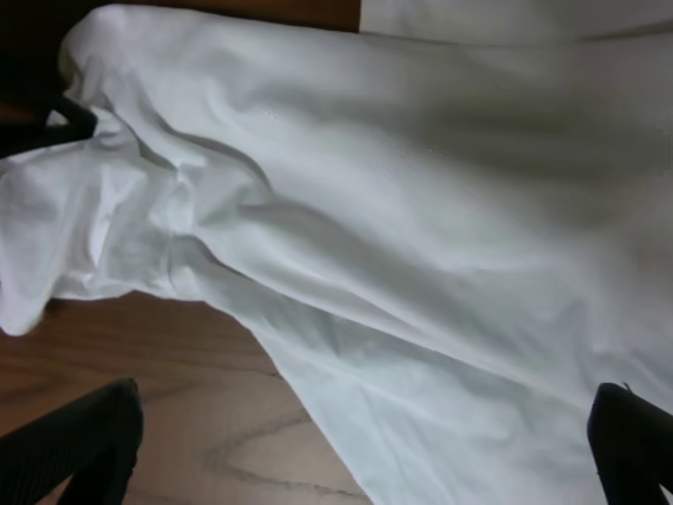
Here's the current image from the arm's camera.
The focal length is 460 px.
What's the range from the camera to the point at <160, 132>? Give it in millimeters. Tell me briefly. -> About 288 mm.
What's the range from the camera to the point at <562, 383>? Give it in millimeters. Tell me briefly. -> About 254 mm.
What's the range from the camera to the point at <278, 190>? Give it in millimeters. Tell me briefly. -> About 278 mm.
What's the range from the camera to the point at <651, 275>? Give it in millimeters. Tell me briefly. -> About 246 mm.
What's the range from the camera to the point at <230, 465>? Give it in millimeters. Tell me briefly. -> About 282 mm.
